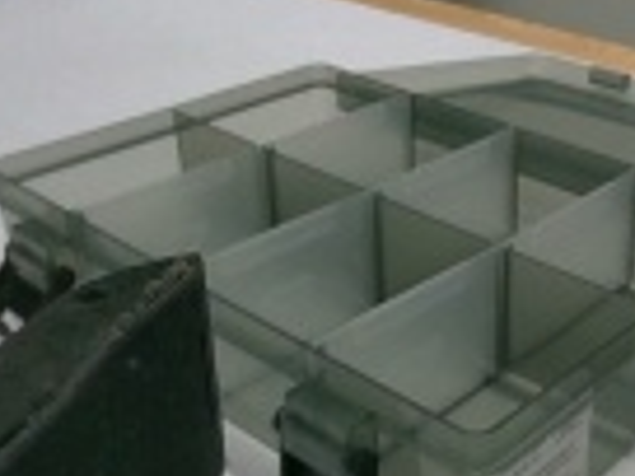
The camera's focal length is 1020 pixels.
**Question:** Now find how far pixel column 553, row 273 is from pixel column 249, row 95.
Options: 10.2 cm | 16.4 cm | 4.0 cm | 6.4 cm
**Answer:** 16.4 cm

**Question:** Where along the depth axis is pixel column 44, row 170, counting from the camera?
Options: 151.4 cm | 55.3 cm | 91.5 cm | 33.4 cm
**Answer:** 33.4 cm

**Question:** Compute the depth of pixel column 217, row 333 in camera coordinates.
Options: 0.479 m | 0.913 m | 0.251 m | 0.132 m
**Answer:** 0.251 m

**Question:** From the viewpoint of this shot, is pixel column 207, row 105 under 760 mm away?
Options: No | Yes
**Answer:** Yes

